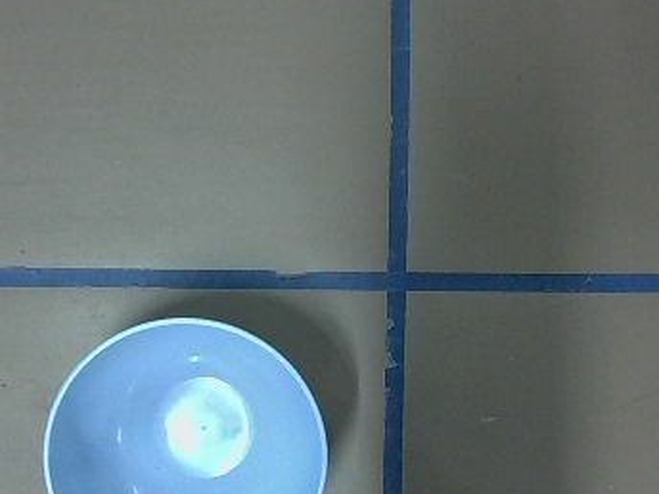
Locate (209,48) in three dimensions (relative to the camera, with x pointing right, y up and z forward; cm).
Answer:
(-6.3, 10.4, 46.8)

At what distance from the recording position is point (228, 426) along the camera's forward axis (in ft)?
1.575

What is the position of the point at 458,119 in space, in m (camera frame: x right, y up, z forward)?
(0.068, 0.067, 0.468)

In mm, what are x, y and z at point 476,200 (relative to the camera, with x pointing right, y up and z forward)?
(78, 25, 471)

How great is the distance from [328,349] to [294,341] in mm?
19

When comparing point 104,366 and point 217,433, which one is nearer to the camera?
point 104,366

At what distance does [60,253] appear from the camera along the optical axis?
0.480 meters

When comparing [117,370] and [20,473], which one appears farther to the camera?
[20,473]

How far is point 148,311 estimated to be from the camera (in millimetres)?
483

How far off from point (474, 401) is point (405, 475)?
5.6cm

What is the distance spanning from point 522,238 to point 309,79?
0.462 feet

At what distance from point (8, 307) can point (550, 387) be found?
29.6 centimetres

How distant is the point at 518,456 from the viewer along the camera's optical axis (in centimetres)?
48.2

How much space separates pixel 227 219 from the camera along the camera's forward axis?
477 mm

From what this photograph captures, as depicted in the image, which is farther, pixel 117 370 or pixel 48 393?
pixel 48 393

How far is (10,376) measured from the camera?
0.487 metres

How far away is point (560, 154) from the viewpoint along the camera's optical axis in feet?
1.535

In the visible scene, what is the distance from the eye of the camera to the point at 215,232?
1.567 ft

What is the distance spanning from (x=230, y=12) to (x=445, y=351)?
21.3 centimetres

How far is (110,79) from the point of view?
471 mm

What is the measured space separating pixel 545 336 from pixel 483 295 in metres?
0.040
